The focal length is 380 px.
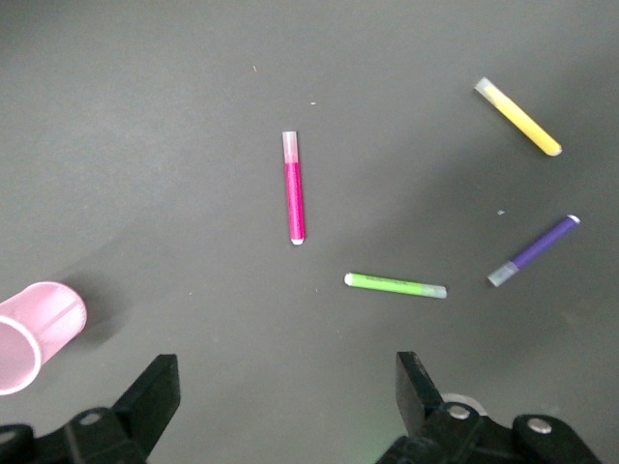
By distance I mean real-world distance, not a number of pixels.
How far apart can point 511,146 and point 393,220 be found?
6.67 inches

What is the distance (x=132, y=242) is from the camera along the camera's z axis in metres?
0.452

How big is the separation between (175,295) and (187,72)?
266 mm

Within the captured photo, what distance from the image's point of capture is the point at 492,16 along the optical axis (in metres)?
0.418

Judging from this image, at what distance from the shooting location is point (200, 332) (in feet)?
1.599

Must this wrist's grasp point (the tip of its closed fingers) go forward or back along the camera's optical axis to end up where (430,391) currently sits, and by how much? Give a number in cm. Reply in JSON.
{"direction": "back", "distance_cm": 4.6}

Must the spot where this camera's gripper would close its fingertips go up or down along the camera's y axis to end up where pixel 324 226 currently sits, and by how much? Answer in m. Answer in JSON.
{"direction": "up", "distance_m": 0.074}

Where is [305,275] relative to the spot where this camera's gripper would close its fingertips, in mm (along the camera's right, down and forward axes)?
(1, -13, 313)

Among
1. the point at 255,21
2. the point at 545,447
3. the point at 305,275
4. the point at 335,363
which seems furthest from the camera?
the point at 335,363

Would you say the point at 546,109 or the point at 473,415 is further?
the point at 546,109

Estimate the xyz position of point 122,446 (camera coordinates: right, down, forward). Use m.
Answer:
(-0.045, 0.049, 0.087)

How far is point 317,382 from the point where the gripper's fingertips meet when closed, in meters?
0.380

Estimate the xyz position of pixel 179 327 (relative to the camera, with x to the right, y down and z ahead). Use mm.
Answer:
(-172, 118, 484)

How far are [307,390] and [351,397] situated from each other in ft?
0.212

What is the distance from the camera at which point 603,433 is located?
57.0cm

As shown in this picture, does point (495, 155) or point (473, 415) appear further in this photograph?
point (495, 155)

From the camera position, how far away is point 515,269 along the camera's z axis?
485 millimetres

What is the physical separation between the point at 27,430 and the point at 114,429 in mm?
22

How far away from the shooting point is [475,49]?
0.425m

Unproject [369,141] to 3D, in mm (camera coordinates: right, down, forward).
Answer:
(68, -112, 443)

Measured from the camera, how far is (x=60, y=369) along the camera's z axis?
48.8cm

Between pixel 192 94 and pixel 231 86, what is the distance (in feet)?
0.144

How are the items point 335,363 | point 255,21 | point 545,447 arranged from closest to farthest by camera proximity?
point 545,447 < point 255,21 < point 335,363

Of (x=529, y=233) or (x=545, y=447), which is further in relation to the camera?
(x=529, y=233)

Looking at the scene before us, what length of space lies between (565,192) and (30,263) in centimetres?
67.1

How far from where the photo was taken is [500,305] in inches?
19.95

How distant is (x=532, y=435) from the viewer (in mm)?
93
